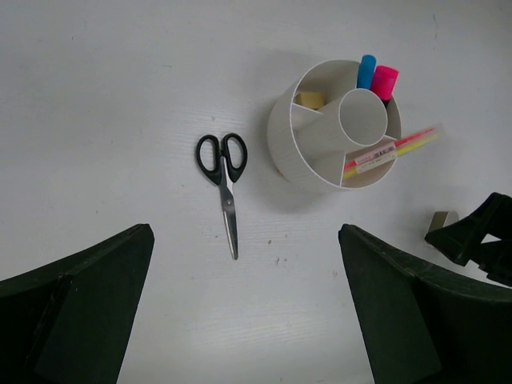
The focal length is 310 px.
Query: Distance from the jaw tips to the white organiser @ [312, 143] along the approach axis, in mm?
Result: 201 mm forward.
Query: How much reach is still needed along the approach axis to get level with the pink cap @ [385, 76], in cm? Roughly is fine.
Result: Roughly 24 cm.
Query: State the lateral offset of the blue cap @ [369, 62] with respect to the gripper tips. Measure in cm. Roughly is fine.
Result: About 13 cm right, I think.
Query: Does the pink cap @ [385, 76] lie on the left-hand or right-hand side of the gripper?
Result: Right, judging by the image.
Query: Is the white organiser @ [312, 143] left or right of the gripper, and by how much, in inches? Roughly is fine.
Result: 3 in right.
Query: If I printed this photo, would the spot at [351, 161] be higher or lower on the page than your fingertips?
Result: In the photo, the spot at [351, 161] appears higher than the fingertips.
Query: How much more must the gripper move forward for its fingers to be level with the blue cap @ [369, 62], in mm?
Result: I'd say 246 mm.
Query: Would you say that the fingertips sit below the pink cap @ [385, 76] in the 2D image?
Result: Yes.
